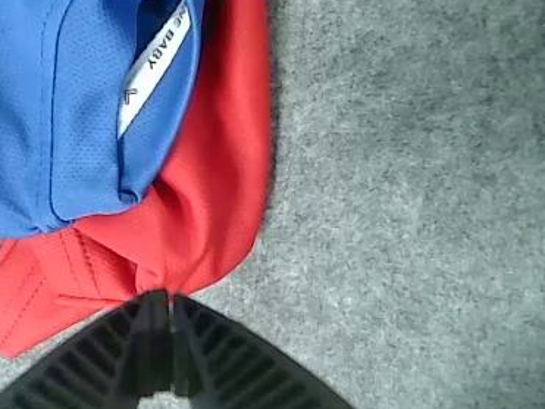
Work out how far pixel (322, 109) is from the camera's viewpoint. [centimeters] 21.9 cm, roughly.
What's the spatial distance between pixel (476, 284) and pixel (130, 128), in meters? They're about 0.123 m apart.
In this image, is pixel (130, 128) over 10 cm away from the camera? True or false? True
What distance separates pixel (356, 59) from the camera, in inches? It's roughly 8.5 in from the lens.
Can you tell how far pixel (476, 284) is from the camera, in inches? It's roughly 8.8 in from the lens.
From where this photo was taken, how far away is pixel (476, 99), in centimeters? 21.5 cm from the camera.
